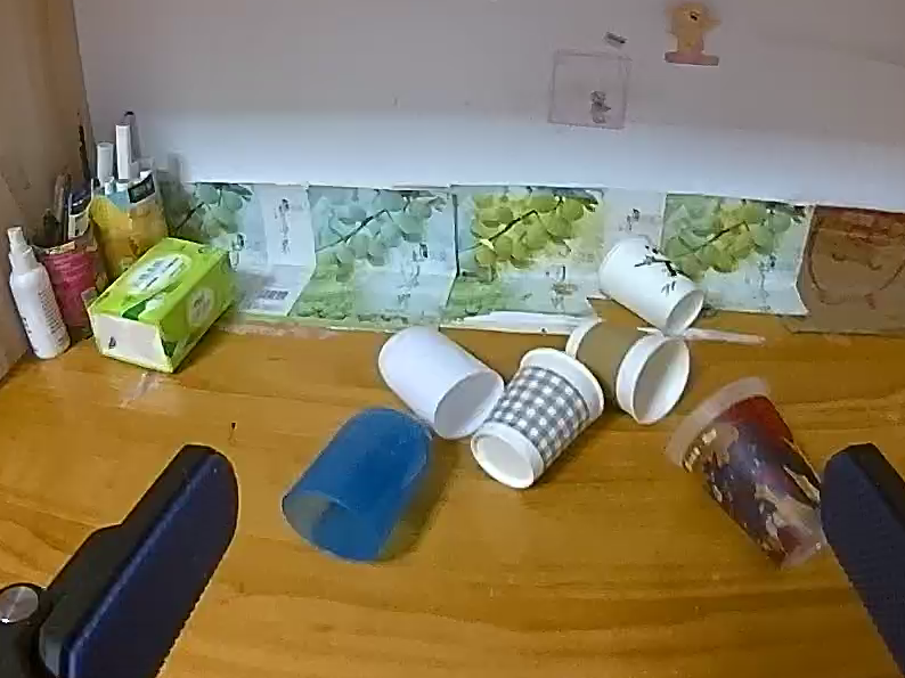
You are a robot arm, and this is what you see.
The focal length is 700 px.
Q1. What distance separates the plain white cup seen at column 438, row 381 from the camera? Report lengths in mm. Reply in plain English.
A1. In this image, the depth of the plain white cup seen at column 438, row 381 is roughly 498 millimetres.

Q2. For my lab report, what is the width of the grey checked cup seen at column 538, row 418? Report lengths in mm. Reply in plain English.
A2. The span of the grey checked cup seen at column 538, row 418 from edge to edge is 61 millimetres.

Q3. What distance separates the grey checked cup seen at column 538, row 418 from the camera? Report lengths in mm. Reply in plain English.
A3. The depth of the grey checked cup seen at column 538, row 418 is 462 millimetres.

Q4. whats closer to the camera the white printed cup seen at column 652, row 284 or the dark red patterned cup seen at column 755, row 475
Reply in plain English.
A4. Between the white printed cup seen at column 652, row 284 and the dark red patterned cup seen at column 755, row 475, the one closer to the camera is the dark red patterned cup.

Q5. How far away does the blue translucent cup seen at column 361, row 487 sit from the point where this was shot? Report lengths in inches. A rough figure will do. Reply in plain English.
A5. Looking through the camera, the blue translucent cup seen at column 361, row 487 is about 16 inches away.

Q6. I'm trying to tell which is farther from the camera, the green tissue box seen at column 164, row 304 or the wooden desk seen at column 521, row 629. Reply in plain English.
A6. Of the green tissue box seen at column 164, row 304 and the wooden desk seen at column 521, row 629, the one sitting further away is the green tissue box.

